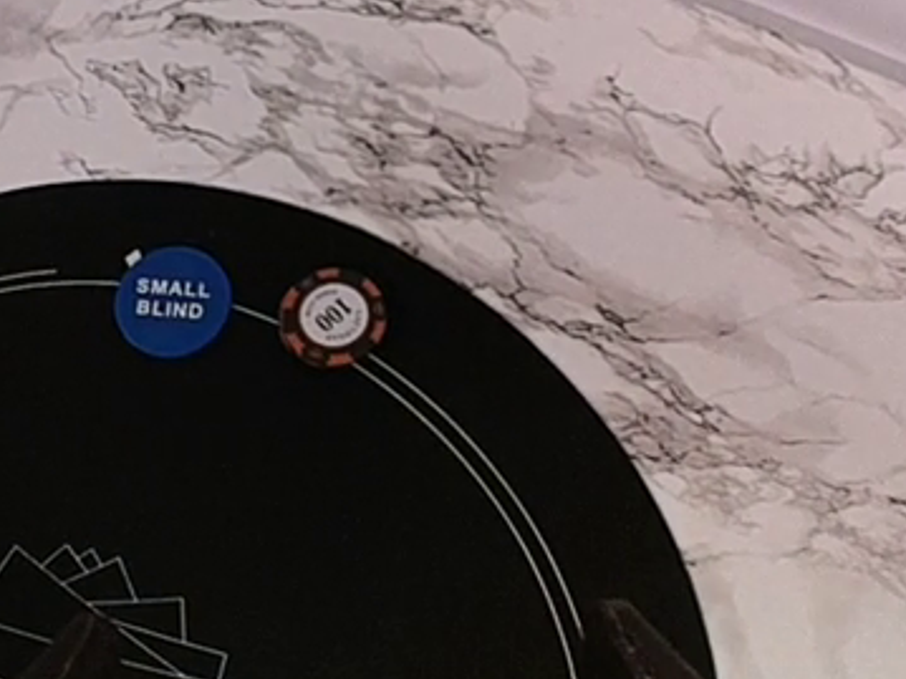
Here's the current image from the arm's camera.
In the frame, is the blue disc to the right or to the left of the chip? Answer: Left.
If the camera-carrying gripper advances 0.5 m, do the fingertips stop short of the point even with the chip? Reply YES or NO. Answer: NO.
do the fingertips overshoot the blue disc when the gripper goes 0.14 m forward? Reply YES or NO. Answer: NO.
